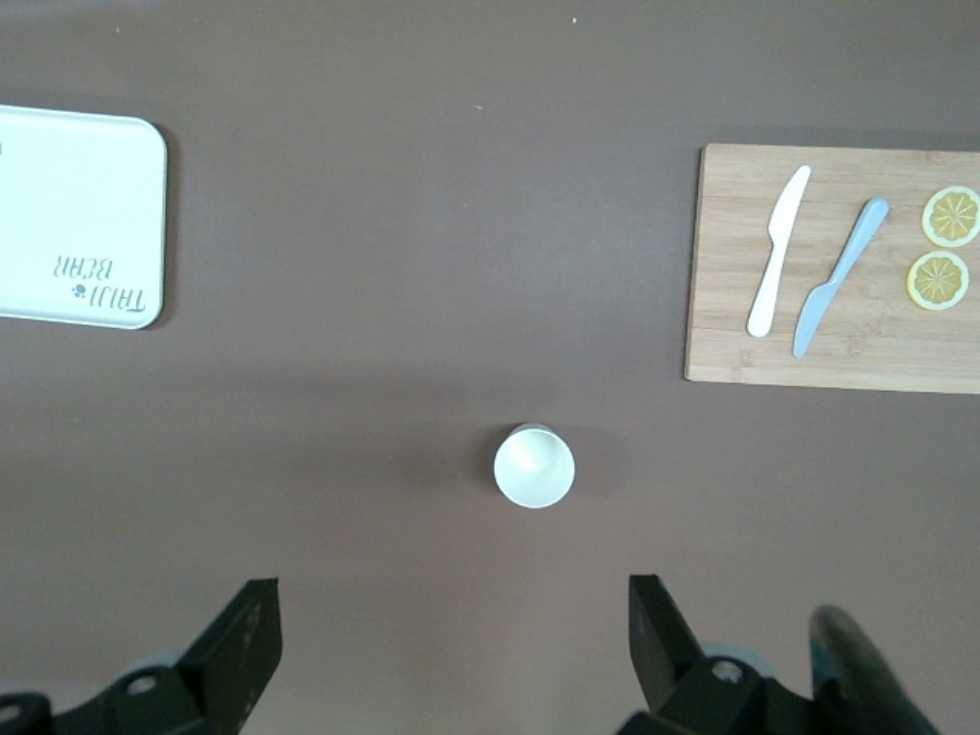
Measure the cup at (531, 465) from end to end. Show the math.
Real size ≈ 7.5 cm
Edge pixels: (506, 440), (563, 496)
Size in the image = √((563 - 506)² + (496 - 440)²) = 80 px
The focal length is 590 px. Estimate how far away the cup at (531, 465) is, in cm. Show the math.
Depth = focal length · real size / size in the image = 590 · 7.5 / 80 = 55.3 cm
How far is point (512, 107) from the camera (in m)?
0.60
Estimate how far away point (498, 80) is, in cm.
59.9
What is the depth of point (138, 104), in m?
0.62
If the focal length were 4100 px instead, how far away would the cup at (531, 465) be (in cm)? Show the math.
Depth = focal length · real size / size in the image = 4100 · 7.5 / 80 = 384.4 cm
